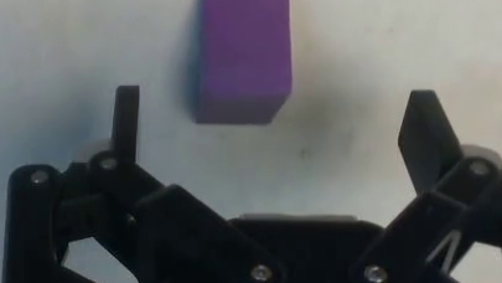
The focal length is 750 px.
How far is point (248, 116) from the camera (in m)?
0.27
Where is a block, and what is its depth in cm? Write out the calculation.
Position in the image: (247, 56)
Opposite edges: (201, 48), (290, 48)
Apparent span = 290 - 201 = 89 px
Physical span ≈ 2.8 cm
Depth = focal length · physical span / apparent span = 750 · 2.8 / 89 = 23.6 cm
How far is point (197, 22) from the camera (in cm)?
26.4
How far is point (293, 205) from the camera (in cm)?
31.5
